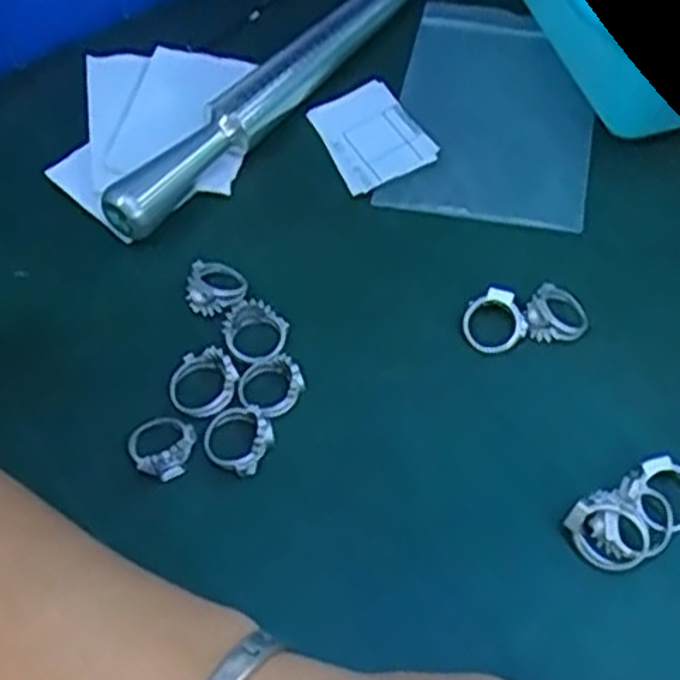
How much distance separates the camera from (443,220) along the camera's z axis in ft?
1.128

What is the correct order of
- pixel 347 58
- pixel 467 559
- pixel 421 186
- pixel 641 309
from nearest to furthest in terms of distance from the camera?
pixel 467 559
pixel 641 309
pixel 421 186
pixel 347 58

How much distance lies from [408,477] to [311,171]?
0.140 metres

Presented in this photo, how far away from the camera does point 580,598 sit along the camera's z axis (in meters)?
0.261

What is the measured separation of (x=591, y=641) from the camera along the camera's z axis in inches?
10.01

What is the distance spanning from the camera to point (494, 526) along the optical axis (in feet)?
0.904

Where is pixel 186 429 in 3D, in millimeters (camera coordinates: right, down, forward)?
(-50, 29, 293)

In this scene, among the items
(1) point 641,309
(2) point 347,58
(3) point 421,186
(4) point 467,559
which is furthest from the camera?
(2) point 347,58

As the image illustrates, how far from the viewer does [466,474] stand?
0.939ft

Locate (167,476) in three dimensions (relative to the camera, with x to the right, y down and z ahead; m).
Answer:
(-0.056, 0.044, 0.290)

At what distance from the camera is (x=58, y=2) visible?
404 millimetres

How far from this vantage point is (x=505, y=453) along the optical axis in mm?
290

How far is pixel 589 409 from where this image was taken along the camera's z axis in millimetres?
296

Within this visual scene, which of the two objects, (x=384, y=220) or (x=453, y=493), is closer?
(x=453, y=493)

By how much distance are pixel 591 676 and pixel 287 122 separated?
0.242 metres

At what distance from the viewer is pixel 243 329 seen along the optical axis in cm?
31.7

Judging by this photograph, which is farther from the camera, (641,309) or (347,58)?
(347,58)

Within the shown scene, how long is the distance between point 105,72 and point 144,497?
190 mm

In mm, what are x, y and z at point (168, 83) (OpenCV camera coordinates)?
(-72, -107, 380)

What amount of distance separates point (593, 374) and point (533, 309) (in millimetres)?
30

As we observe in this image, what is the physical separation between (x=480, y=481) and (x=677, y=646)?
0.074 meters

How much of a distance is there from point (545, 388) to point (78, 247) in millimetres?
178

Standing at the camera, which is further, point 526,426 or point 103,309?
point 103,309
